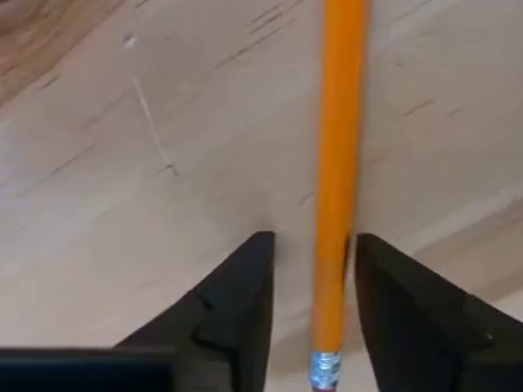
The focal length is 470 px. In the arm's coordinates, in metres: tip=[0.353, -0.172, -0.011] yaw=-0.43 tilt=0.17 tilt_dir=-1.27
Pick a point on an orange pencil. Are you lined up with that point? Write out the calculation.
Orange pencil: at (334, 128)
Going straight down, the gripper lands at: (321, 257)
Error right in the image: about 0.001 m
Error up in the image: about 0.031 m
Image right, in the arm's axes = (cos(yaw), sin(yaw)) = (cos(-0.43), sin(-0.43)) = (0.909, -0.417)
Image up, in the arm's axes = (-sin(yaw), cos(yaw)) = (0.417, 0.909)
Move = error right * image right + error up * image up = 0.001 * (0.909, -0.417) + 0.031 * (0.417, 0.909) = (0.014, 0.028) m
Goal = tip + move = (0.353, -0.172) + (0.014, 0.028) = (0.367, -0.144) m
Distance to move = sqrt(0.014^2 + 0.028^2) = 0.031 m
Lined up (within 0.02 m)? 0.031 >= 0.02, so no
